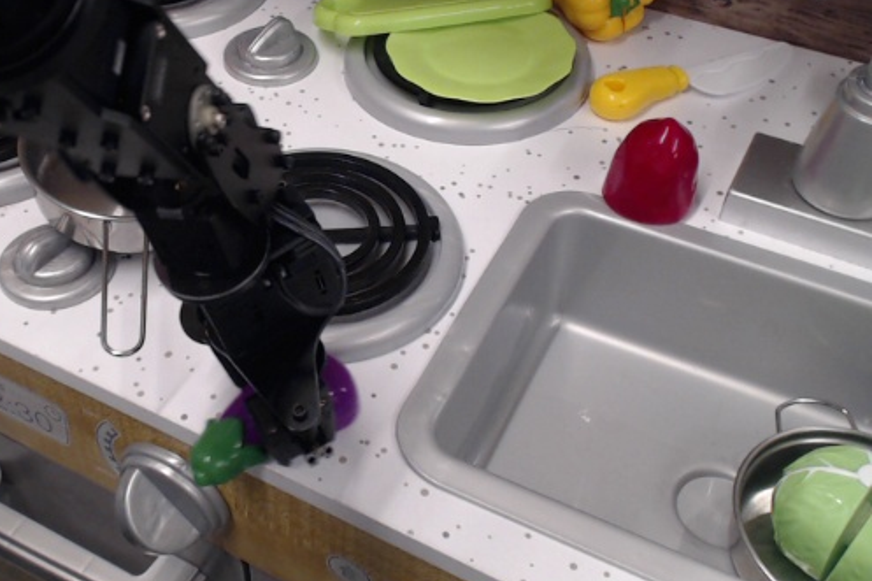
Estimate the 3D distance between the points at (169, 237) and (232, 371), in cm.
12.5
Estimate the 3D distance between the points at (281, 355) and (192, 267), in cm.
5.2
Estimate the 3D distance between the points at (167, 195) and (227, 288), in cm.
3.7
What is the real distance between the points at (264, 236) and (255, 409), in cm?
6.9
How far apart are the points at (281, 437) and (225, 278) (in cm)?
7.7
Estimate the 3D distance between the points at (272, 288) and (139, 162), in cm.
6.1
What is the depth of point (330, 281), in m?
0.37
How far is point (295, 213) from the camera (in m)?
0.35
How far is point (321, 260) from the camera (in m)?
0.36
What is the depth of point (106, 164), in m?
0.32
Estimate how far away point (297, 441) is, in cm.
37.2
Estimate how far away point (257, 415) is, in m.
0.38
